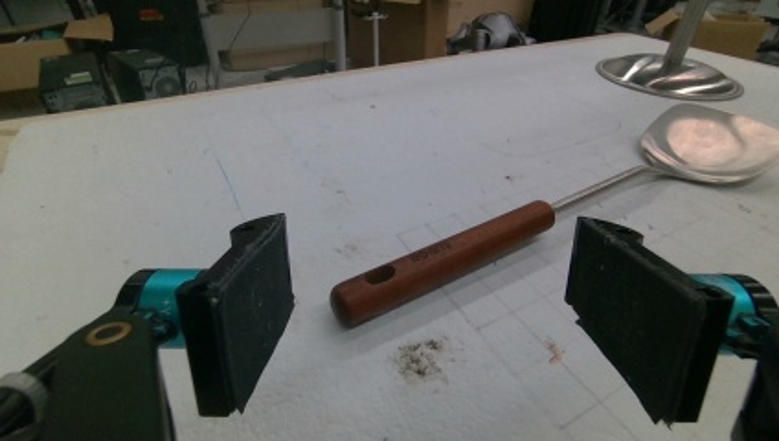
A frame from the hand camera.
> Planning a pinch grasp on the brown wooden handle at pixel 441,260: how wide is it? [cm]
1.8 centimeters
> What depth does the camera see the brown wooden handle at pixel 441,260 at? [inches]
7.0 inches
